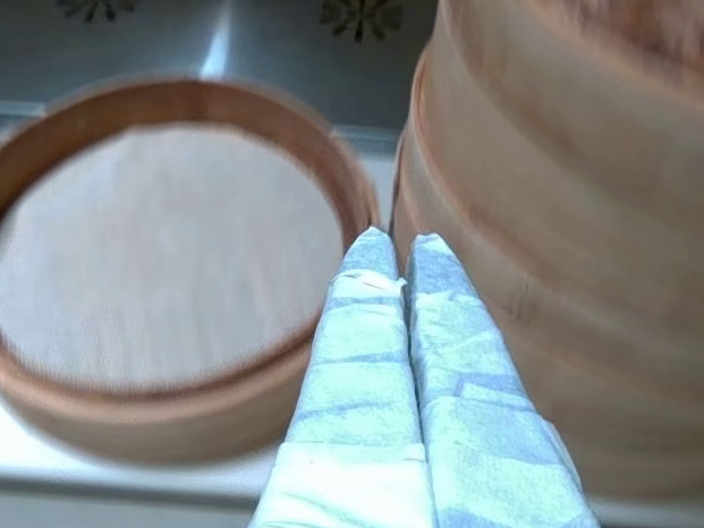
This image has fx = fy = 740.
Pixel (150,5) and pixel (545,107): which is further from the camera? pixel (150,5)
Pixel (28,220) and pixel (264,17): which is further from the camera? pixel (264,17)
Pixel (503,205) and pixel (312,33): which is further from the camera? pixel (312,33)
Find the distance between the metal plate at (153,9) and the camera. 71.8 cm
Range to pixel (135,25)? 70.6 cm
